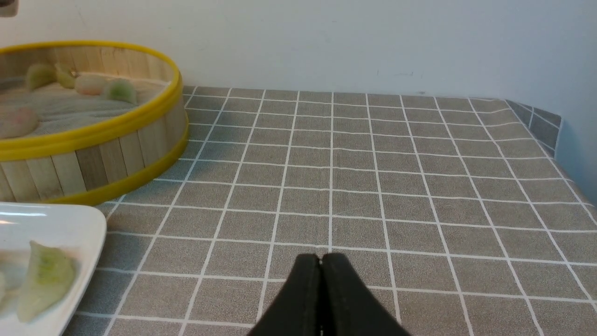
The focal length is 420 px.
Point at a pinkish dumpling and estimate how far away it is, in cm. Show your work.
Location: (90, 83)
Opposite edges: (74, 84), (105, 84)
Apparent span = 105 - 74 = 31 px
Actual span ≈ 3.7 cm
Distance from the camera = focal length · actual span / apparent span = 420 · 3.7 / 31 = 50.1 cm
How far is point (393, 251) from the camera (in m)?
0.323
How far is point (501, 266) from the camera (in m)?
0.310
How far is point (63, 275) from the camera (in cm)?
27.3
